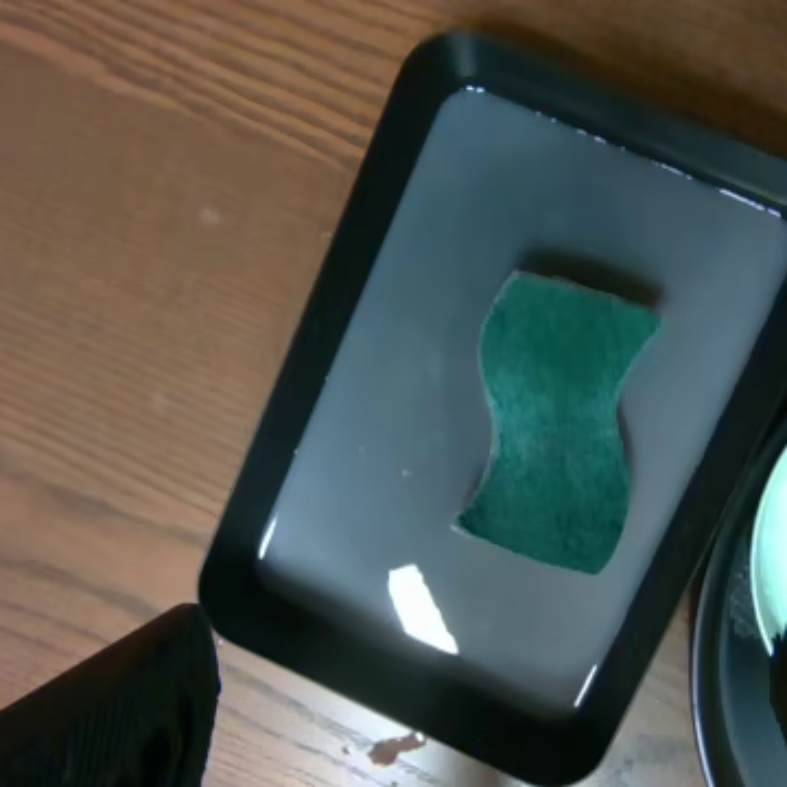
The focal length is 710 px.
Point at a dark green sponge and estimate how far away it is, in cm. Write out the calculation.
Position in the image: (565, 335)
Edges: (532, 559), (576, 285)
Apparent span = sqrt((576 - 532)**2 + (559 - 285)**2) = 278 px
Real span ~ 11.5 cm
Depth = focal length * real span / apparent span = 710 * 11.5 / 278 = 29.4 cm
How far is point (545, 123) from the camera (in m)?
0.313
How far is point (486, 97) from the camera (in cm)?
31.4
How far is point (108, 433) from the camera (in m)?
0.347
